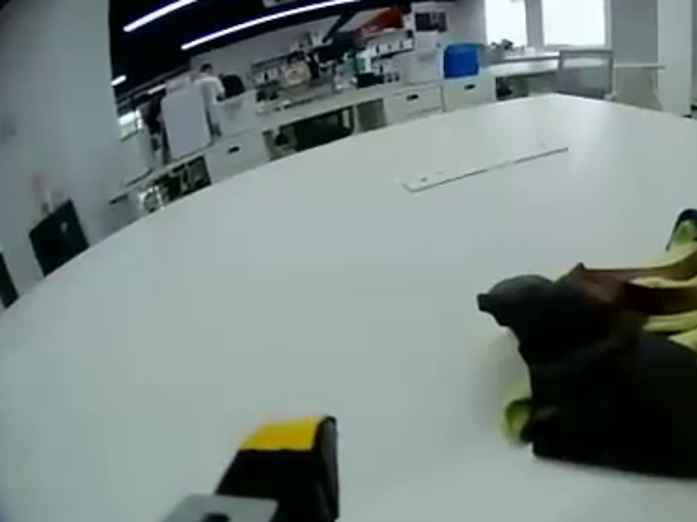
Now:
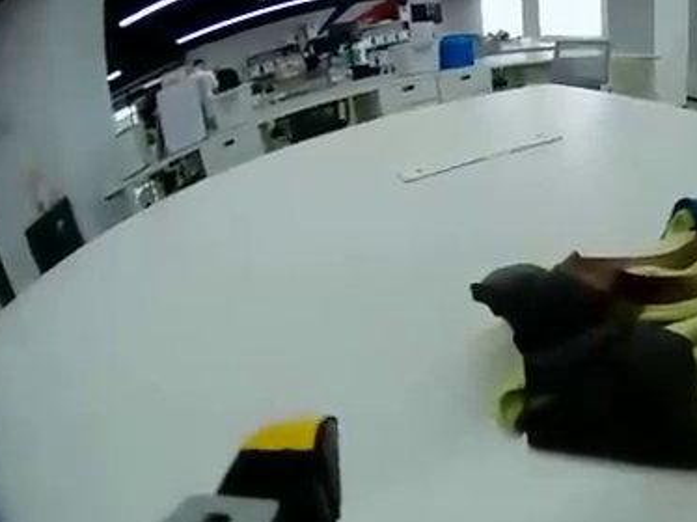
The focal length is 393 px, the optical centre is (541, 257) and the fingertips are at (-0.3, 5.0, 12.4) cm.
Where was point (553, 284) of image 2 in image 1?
[558, 295]
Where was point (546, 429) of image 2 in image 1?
[552, 439]
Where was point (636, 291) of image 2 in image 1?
[640, 302]
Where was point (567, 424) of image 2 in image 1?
[572, 434]
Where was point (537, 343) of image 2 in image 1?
[543, 355]
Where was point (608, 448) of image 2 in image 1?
[613, 458]
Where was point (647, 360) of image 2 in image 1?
[652, 371]
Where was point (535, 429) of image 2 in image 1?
[541, 439]
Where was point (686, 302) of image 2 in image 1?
[690, 313]
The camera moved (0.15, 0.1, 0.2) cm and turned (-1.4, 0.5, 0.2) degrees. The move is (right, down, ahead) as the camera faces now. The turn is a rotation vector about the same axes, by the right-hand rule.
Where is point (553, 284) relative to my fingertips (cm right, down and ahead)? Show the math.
Match in image 1: (558, 295)
Lens distortion: small
Corrected for the turn = (558, 295) rotated by (1.4, -0.5, -0.2) degrees = (555, 285)
Parallax in x = 555 - 553 = 2 px, too small to triangulate
Depth by eye ~ 22.7 cm
Right of the camera = (x - centre x) * depth / focal length = (553 - 541) * 22.7 / 393 = 0.7 cm
Down from the camera = (y - centre y) * depth / focal length = (284 - 257) * 22.7 / 393 = 1.6 cm
Offset = (right, down, depth) - fingertips = (0.7, 1.6, 22.7) - (-0.3, 5.0, 12.4) = (1.0, -3.4, 10.3) cm
Would the fingertips close on that exact spot? no
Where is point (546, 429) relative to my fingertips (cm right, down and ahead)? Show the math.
Match in image 1: (552, 439)
Lens distortion: too large to triangulate
Depth by eye ~ 19.7 cm
Right of the camera ~ 0.3 cm
Down from the camera ~ 9.2 cm
Offset = (right, down, depth) - fingertips = (0.3, 9.2, 19.7) - (-0.3, 5.0, 12.4) = (0.6, 4.2, 7.3) cm
Would the fingertips close on that exact spot? no
